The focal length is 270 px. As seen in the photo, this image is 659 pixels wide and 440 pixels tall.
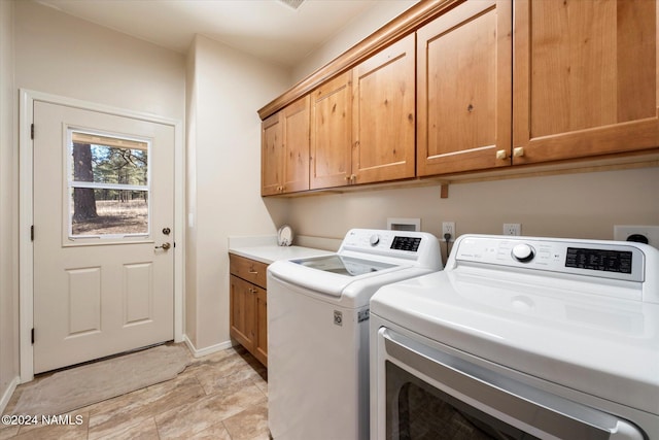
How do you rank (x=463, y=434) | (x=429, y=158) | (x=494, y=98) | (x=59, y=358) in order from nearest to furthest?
1. (x=463, y=434)
2. (x=494, y=98)
3. (x=429, y=158)
4. (x=59, y=358)

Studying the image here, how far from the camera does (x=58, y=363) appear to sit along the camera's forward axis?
2.10 meters

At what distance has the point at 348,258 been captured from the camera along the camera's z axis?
170cm

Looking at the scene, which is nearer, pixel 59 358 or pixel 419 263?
pixel 419 263

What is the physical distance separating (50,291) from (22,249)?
355 mm

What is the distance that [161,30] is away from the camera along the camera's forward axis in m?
2.30

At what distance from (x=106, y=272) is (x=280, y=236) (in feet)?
4.81

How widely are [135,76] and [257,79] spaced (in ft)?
3.43

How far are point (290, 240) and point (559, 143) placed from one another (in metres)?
2.16

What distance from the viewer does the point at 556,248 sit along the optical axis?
39.8 inches

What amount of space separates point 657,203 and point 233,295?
2.61 metres

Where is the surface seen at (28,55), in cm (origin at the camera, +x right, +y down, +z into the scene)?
(-218, -119, 199)

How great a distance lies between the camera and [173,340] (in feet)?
8.45

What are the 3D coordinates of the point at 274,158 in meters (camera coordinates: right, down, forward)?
(-0.50, -0.56, 2.50)

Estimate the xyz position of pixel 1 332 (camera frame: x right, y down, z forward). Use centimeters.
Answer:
(-202, 69, 169)

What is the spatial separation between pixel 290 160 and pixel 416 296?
1723 mm

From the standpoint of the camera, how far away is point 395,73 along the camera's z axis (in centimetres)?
146

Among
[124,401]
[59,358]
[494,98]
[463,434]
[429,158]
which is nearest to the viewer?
[463,434]

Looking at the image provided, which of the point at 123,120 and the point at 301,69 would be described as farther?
the point at 301,69

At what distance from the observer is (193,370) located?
2133 mm

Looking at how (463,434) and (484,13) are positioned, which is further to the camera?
(484,13)

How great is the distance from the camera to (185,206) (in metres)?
2.61

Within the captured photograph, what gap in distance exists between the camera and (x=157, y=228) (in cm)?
250
